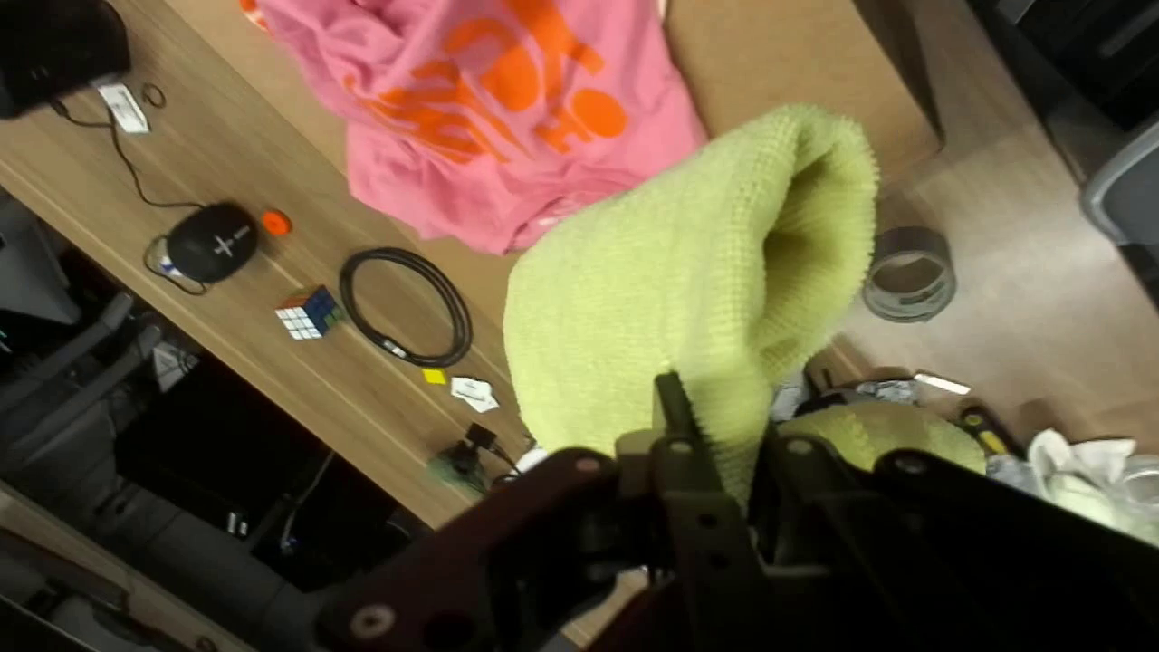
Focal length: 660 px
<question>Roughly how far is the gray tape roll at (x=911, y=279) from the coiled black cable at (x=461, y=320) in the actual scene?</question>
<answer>58.9 centimetres</answer>
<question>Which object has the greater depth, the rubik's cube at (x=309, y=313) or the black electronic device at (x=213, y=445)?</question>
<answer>My answer is the black electronic device.</answer>
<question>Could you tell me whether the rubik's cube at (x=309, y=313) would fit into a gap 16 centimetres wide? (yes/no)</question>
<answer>Yes.</answer>
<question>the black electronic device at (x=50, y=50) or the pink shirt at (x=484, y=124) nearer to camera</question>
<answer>The pink shirt is nearer the lens.</answer>
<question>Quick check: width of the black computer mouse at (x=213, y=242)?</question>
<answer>Something like 12.3 centimetres.</answer>
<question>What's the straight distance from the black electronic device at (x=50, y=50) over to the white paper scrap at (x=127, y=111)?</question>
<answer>The distance is about 15.0 centimetres.</answer>
